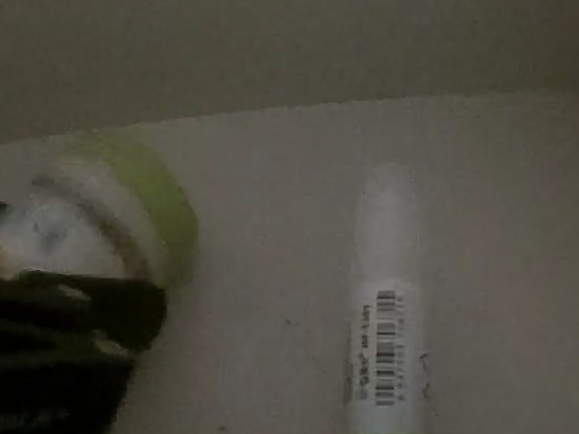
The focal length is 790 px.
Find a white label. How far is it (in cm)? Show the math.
Location: (390, 342)
Edges: (347, 358), (427, 358)
Size in the image = 427 - 347 = 80 px
Real size: about 1.5 cm
Distance from the camera = focal length * real size / size in the image = 790 * 1.5 / 80 = 14.8 cm
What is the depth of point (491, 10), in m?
0.206
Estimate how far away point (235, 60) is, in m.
0.223
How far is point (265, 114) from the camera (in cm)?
24.3
